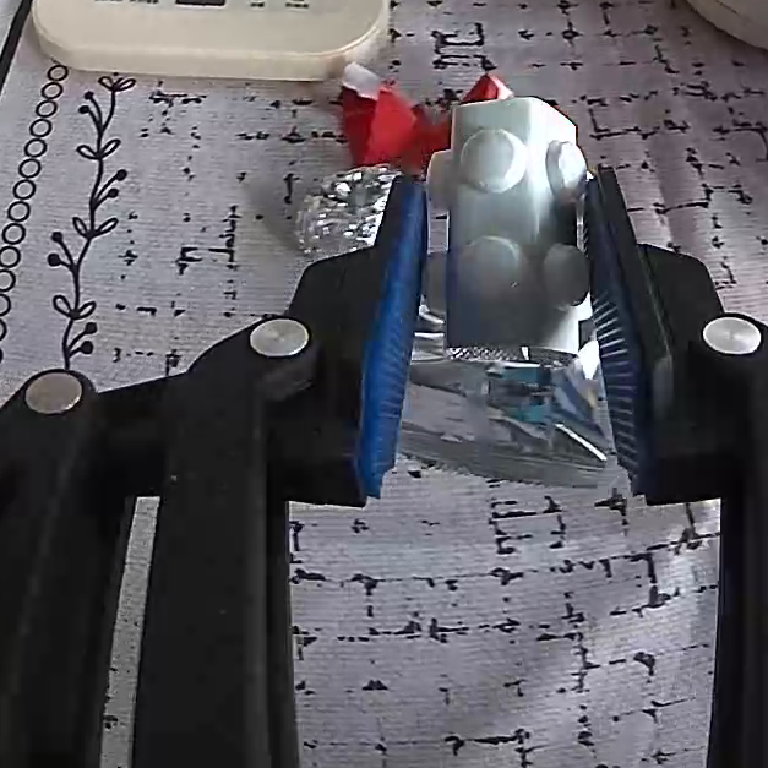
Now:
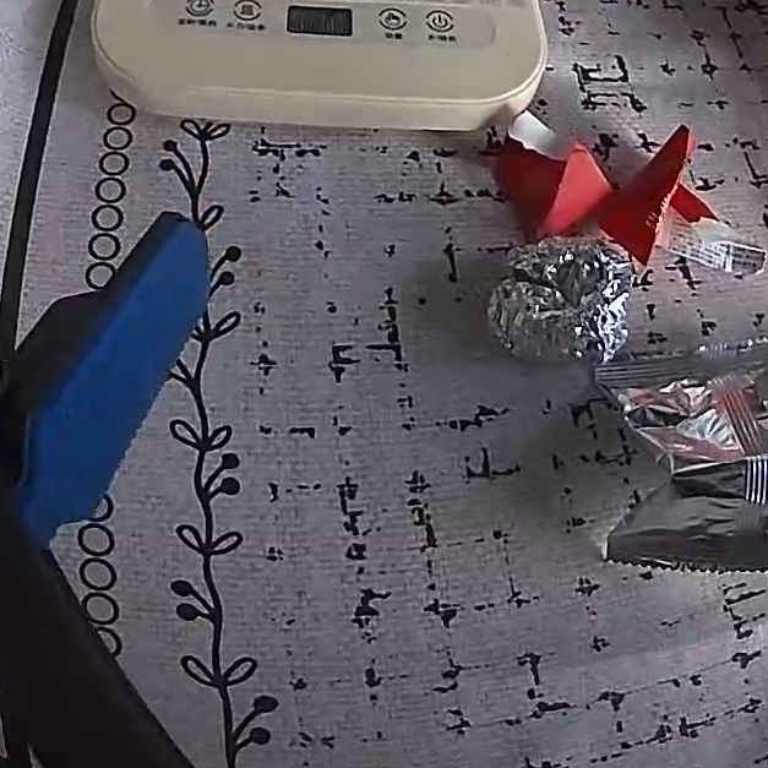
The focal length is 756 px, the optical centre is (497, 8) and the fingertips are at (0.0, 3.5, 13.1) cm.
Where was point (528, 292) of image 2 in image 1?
[319, 204]
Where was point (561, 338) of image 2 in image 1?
[338, 242]
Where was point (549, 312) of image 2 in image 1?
[329, 220]
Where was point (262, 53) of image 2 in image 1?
[154, 21]
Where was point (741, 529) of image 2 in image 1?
[477, 433]
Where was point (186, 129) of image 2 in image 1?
[103, 83]
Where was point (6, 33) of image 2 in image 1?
out of view
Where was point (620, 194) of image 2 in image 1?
[427, 133]
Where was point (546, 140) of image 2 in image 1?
[373, 87]
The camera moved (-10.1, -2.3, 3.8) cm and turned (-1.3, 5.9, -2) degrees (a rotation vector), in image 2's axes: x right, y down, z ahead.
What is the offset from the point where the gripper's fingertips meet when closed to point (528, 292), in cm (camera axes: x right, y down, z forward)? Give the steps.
In image 1: (319, 204)
Lens distortion: small
Without the rotation = (319, 204) rotated by (1.3, -5.9, 2) degrees = (229, 184)
Disparity in x = 229 - 528 = -299 px
Pixels from centre = 229 - 497 = -268 px
Depth = (focal length * move right - pixels from centre * move ahead) / disparity = (756 * (-10.1) - (-268) * 3.8) / (-299) = (-7635.6 - (-1018.4)) / (-299) = -6617.2 / (-299) = 22.1 cm
Right of the camera ≈ 0.9 cm
Down from the camera ≈ 8.7 cm
Offset = (right, down, depth) - fingertips = (0.9, 8.7, 22.1) - (0.0, 3.5, 13.1) = (0.9, 5.2, 9.0) cm
Between the fingers? no
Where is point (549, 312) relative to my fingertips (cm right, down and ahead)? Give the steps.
In image 1: (329, 220)
Lens distortion: noticeable, but triangulation still works here
Without the rotation = (329, 220) rotated by (1.3, -5.9, 2) degrees = (239, 200)
Disparity in x = 239 - 549 = -310 px
Pixels from centre = 239 - 497 = -258 px
Depth = (focal length * move right - pixels from centre * move ahead) / disparity = (756 * (-10.1) - (-258) * 3.8) / (-310) = (-7635.6 - (-980.4)) / (-310) = -6655.2 / (-310) = 21.5 cm
Right of the camera ≈ 1.6 cm
Down from the camera ≈ 9.2 cm
Offset = (right, down, depth) - fingertips = (1.6, 9.2, 21.5) - (0.0, 3.5, 13.1) = (1.6, 5.7, 8.4) cm
Between the fingers? no
